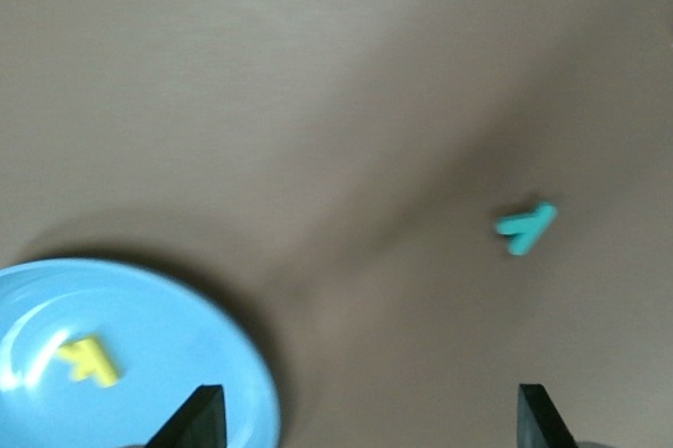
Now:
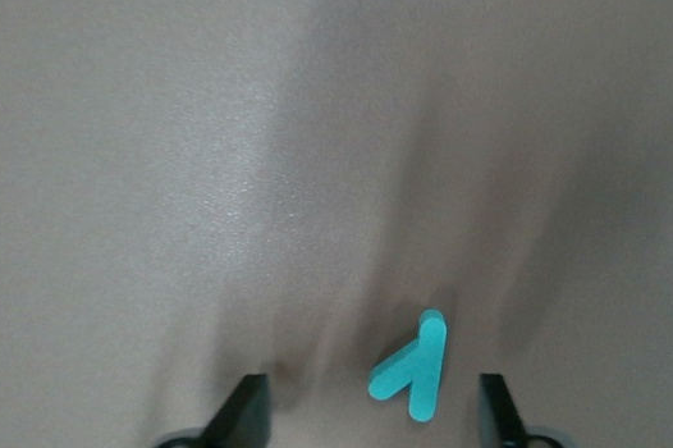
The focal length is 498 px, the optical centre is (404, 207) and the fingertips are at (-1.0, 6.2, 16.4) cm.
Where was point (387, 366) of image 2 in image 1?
[511, 219]
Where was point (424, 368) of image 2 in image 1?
[533, 229]
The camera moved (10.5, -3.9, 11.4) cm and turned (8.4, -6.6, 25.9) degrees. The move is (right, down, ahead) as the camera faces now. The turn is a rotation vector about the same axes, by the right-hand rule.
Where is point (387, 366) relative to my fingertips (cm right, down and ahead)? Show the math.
Match in image 1: (511, 219)
Lens distortion: small
Corrected for the turn = (511, 219) rotated by (-8.4, 6.6, -25.9) degrees = (583, 229)
Shift in x = 583 - 387 = 196 px
Pixels from centre = 583 - 404 = 179 px
Depth = (focal length * move right - pixels from centre * move ahead) / shift = (498 * 10.5 - 179 * 11.4) / 196 = (5229 - 2040.6) / 196 = 3188.4 / 196 = 16.3 cm
Right of the camera = (x - centre x) * depth / focal length = (387 - 404) * 16.3 / 498 = -0.6 cm
Down from the camera = (y - centre y) * depth / focal length = (366 - 207) * 16.3 / 498 = 5.2 cm
From the fingertips = (right, down, depth) - fingertips = (-0.6, 5.2, 16.3) - (-1.0, 6.2, 16.4) = (0.4, -1.0, -0.1) cm
Is that point where the fingertips would close? yes
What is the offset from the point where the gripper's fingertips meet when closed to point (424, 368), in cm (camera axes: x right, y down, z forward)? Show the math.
Match in image 1: (533, 229)
Lens distortion: small
Corrected for the turn = (533, 229) rotated by (-8.4, 6.6, -25.9) degrees = (609, 228)
Shift in x = 609 - 424 = 185 px
Pixels from centre = 609 - 404 = 205 px
Depth = (focal length * move right - pixels from centre * move ahead) / shift = (498 * 10.5 - 205 * 11.4) / 185 = (5229 - 2337) / 185 = 2892 / 185 = 15.6 cm
Right of the camera = (x - centre x) * depth / focal length = (424 - 404) * 15.6 / 498 = 0.6 cm
Down from the camera = (y - centre y) * depth / focal length = (368 - 207) * 15.6 / 498 = 5.0 cm
From the fingertips = (right, down, depth) - fingertips = (0.6, 5.0, 15.6) - (-1.0, 6.2, 16.4) = (1.6, -1.2, -0.8) cm
Is that point where the fingertips would close? maybe
